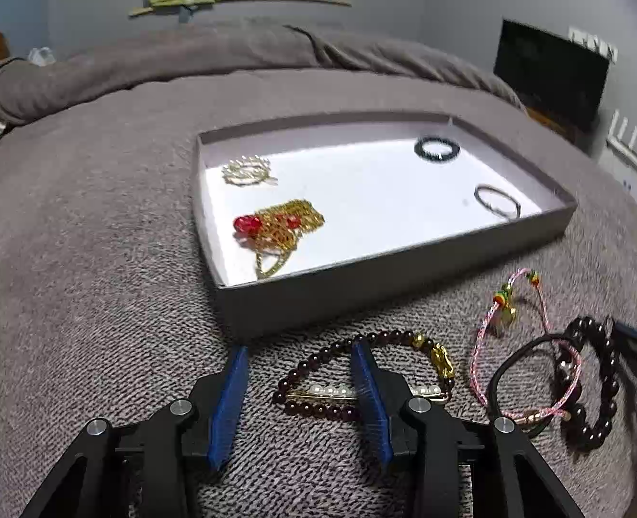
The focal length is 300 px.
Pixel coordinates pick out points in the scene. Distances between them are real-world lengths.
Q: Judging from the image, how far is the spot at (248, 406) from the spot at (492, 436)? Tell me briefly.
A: About 8.6 centimetres apart.
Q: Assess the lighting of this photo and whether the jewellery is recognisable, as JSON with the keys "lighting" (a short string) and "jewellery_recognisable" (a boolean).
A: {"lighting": "soft indoor light, bright inside the box", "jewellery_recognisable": true}
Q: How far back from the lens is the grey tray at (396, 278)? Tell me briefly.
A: 12.7 centimetres or so.
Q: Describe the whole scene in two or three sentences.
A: A shallow grey box with a white inside sits on a textured grey fabric surface, holding a few pieces of jewellery, including a tangled gold chain with red pieces. More bracelets and a bar-shaped pin lie on the fabric in front of it, near black gripper fingers with blue pads. A dark screen and pale walls are visible in the background.
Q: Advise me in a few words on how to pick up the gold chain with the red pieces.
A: Lift gently, avoiding snags or further tangling.
